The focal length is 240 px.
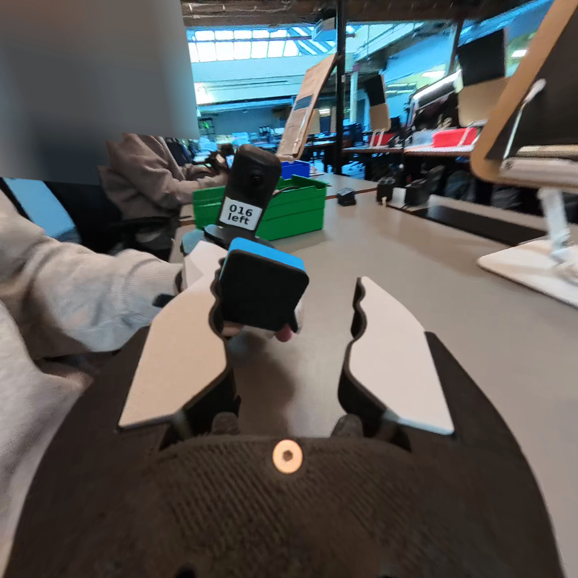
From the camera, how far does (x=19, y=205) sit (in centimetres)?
61.9

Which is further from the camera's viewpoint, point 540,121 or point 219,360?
point 540,121

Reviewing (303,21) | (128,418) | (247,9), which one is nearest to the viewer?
(128,418)

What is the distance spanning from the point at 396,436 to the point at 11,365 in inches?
11.32

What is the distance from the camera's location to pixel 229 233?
0.796 ft

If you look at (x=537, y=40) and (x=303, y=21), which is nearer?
(x=537, y=40)

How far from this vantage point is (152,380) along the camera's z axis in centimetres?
6.9

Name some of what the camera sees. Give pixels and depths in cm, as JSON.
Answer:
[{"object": "white stand", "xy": [531, 265], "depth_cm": 35.1}, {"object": "green bin", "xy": [290, 206], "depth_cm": 51.8}]

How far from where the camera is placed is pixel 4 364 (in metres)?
0.194

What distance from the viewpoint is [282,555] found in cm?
3.9

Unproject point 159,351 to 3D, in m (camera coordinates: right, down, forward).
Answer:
(-0.042, 0.020, 0.079)

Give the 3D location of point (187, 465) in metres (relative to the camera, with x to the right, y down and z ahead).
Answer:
(-0.021, 0.035, 0.049)

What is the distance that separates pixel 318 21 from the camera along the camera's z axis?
15.728 ft

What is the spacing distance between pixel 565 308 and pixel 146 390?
0.414 metres

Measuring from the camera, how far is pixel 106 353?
15.05 inches

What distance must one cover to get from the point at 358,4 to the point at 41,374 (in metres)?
7.563

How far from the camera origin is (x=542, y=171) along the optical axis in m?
0.263

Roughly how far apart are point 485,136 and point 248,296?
409 millimetres
